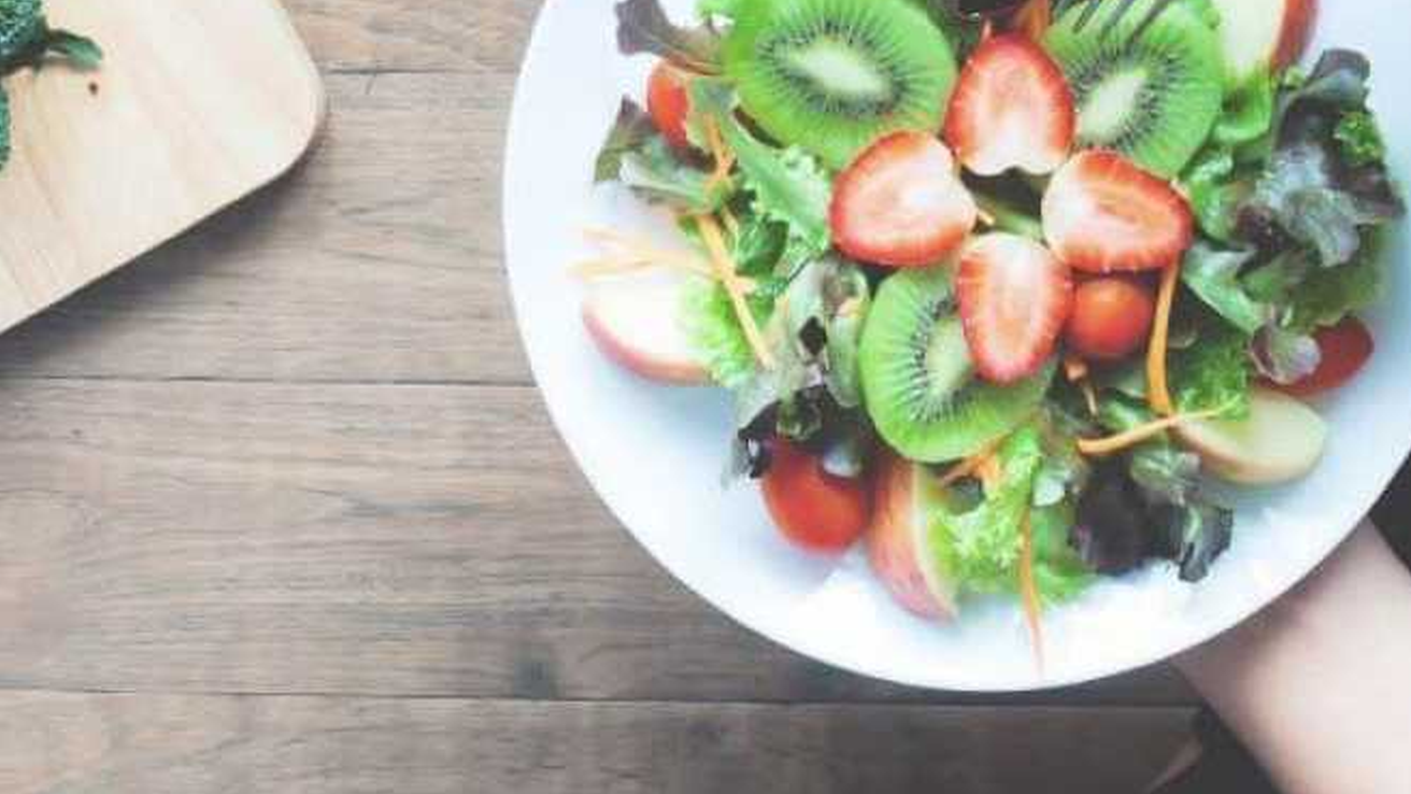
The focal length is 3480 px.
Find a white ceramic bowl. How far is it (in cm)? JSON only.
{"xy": [691, 424], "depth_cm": 86.7}
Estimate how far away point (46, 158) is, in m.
0.94
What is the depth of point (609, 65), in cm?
86.8
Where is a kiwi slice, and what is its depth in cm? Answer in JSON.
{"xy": [837, 61], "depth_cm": 83.4}
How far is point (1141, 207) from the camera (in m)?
0.82
